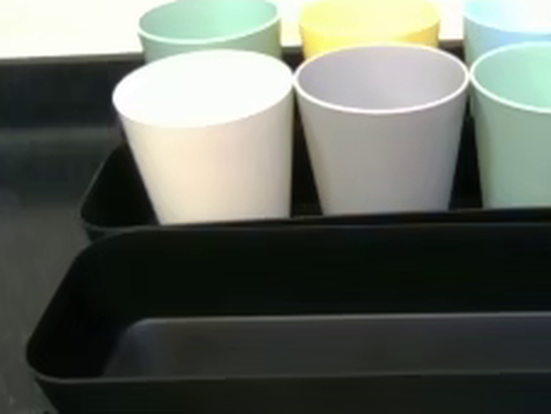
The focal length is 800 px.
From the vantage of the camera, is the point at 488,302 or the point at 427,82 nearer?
the point at 488,302

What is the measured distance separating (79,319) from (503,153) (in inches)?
7.23

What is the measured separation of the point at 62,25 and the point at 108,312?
219 millimetres

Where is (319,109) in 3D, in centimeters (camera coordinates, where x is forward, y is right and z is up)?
(32.6, 1.9, 4.0)

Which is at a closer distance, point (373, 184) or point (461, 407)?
point (461, 407)

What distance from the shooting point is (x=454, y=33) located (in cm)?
46.6

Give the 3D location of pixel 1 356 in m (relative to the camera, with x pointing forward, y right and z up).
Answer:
(0.345, -0.110, -0.062)

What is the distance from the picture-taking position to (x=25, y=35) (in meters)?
0.50

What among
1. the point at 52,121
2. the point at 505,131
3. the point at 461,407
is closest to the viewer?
the point at 461,407

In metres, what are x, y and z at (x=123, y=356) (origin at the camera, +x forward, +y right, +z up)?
(0.337, -0.060, -0.061)

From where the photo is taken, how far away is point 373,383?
248 mm

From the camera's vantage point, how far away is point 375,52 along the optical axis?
37.0 cm

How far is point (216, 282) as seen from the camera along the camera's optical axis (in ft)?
1.12

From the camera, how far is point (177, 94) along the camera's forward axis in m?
0.37

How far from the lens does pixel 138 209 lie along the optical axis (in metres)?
0.39

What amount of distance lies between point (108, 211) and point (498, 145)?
0.18m

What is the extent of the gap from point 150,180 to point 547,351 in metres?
0.18

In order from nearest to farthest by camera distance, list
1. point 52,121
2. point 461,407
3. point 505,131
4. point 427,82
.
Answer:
point 461,407 → point 505,131 → point 427,82 → point 52,121

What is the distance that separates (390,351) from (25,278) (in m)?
0.18

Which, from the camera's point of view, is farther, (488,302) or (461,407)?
(488,302)

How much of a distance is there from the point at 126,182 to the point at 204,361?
0.11 meters

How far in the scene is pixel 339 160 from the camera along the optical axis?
1.097 feet

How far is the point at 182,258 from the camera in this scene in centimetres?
33.6
